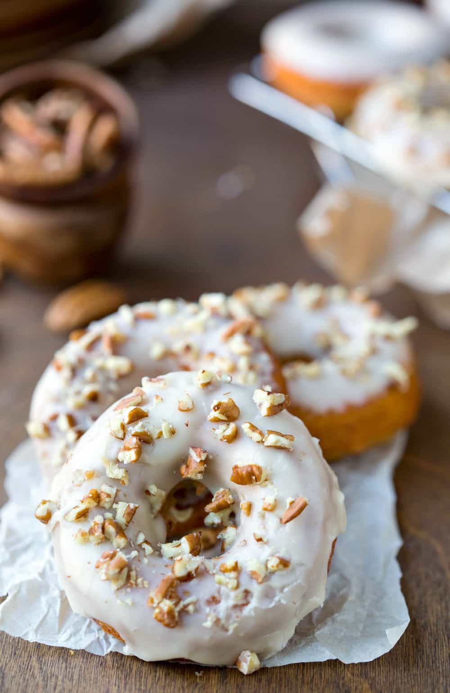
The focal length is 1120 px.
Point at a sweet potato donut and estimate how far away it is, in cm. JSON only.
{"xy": [179, 572], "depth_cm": 29.2}
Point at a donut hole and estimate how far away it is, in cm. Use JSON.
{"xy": [191, 515], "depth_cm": 33.1}
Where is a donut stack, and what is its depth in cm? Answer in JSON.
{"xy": [213, 460], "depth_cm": 31.0}
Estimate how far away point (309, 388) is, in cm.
36.6
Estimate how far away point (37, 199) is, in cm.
42.3
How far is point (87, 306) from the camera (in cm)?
43.5
